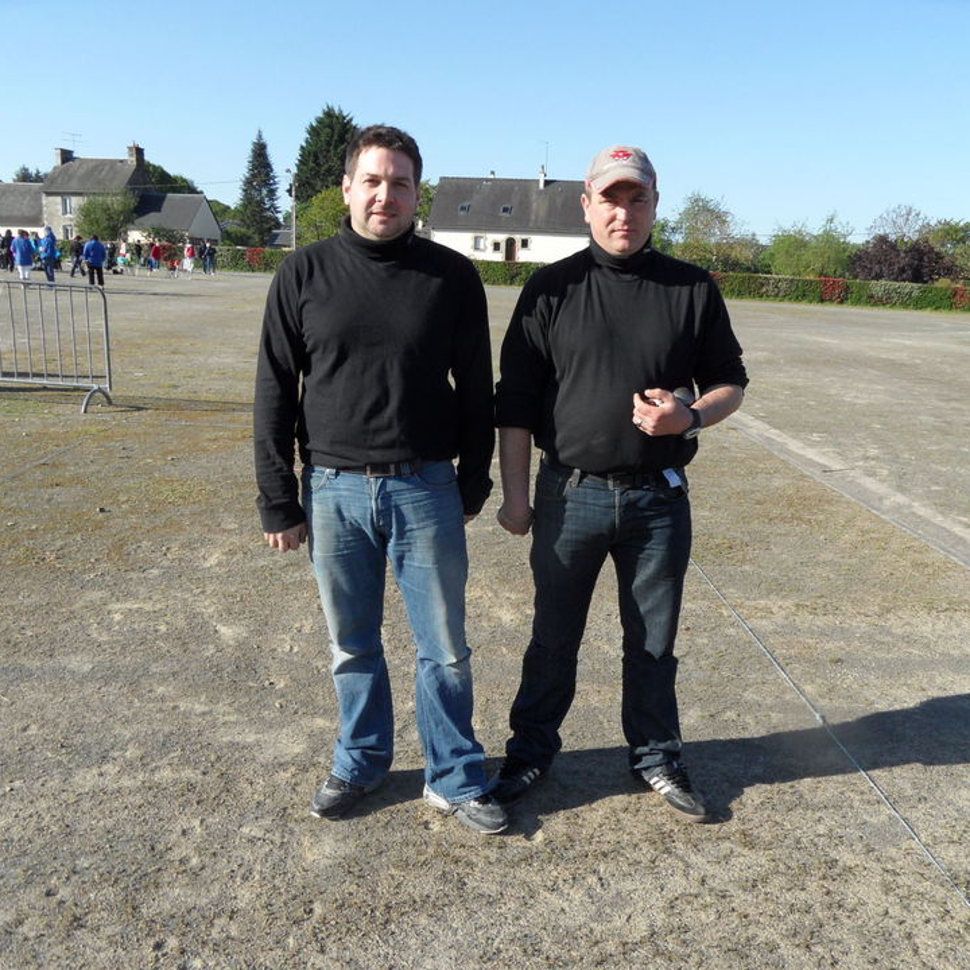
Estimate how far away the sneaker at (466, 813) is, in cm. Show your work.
Opposite edges: (424, 800), (508, 821)
Real span across the view ≈ 24.3 cm
Span in pixels = √((508 - 424)² + (821 - 800)²) = 87 px
Focal length ≈ 900 px
Depth = focal length × real span / span in pixels = 900 × 24.3 / 87 = 251.4 cm
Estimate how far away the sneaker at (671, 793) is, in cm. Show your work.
Opposite edges: (647, 768), (707, 821)
Real span across the view ≈ 22.9 cm
Span in pixels = √((707 - 647)² + (821 - 768)²) = 80 px
Depth = focal length × real span / span in pixels = 900 × 22.9 / 80 = 257.6 cm
